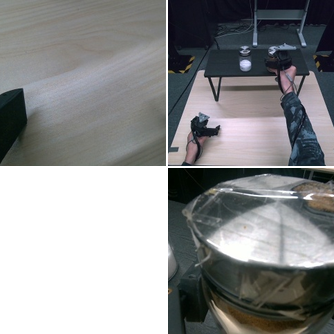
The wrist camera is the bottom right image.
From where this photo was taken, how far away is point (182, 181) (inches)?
61.1 inches
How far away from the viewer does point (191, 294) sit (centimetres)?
7.4 centimetres
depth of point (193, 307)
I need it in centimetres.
7.6 centimetres
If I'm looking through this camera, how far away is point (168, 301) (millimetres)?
61 millimetres
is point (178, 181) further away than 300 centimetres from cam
nope
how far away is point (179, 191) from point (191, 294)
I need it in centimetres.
184.5 centimetres
